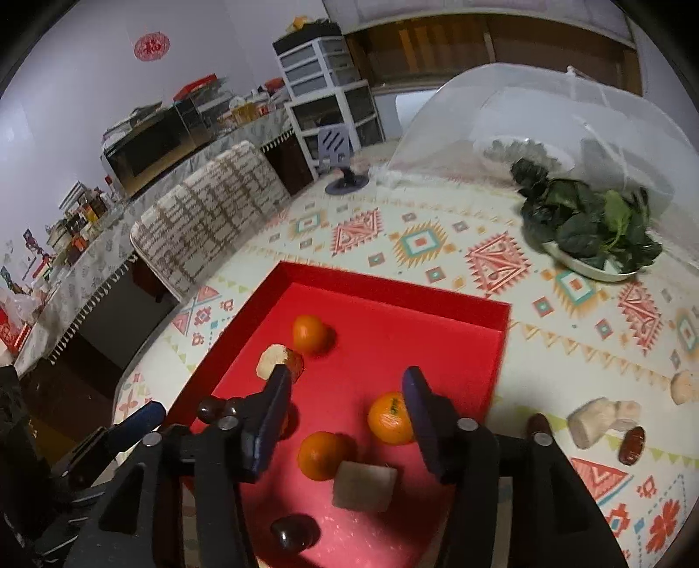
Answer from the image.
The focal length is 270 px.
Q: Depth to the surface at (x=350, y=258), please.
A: Around 0.313 m
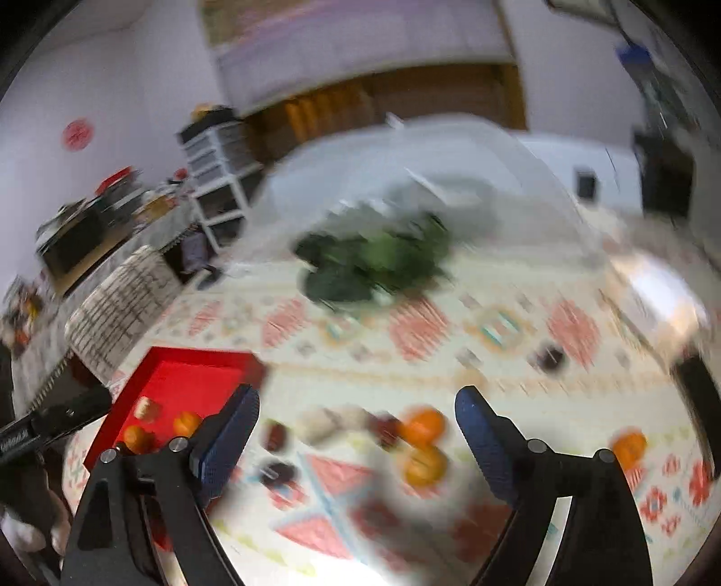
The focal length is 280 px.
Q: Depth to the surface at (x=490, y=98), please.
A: Around 0.943 m
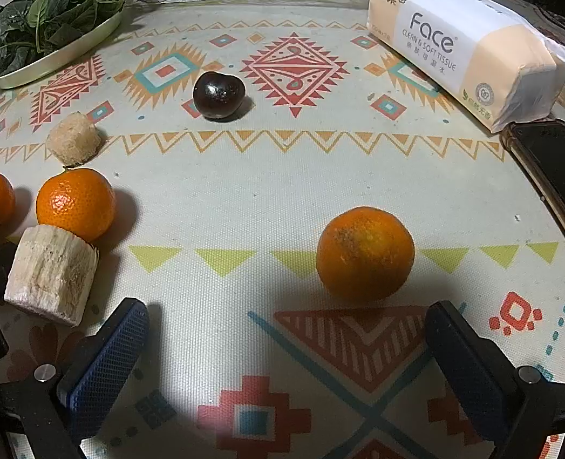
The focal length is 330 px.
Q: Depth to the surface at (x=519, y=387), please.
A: Around 0.059 m
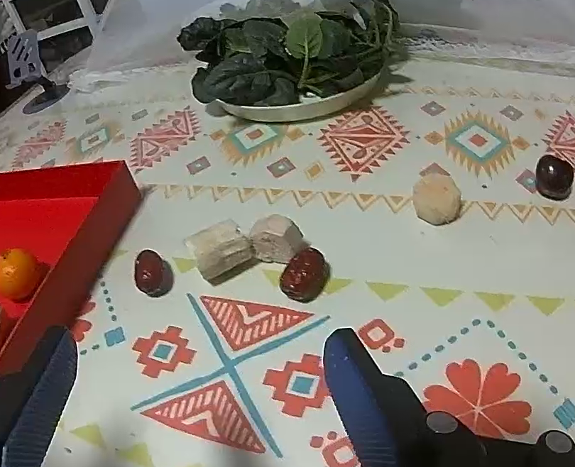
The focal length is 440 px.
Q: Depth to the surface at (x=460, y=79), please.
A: Around 0.378 m
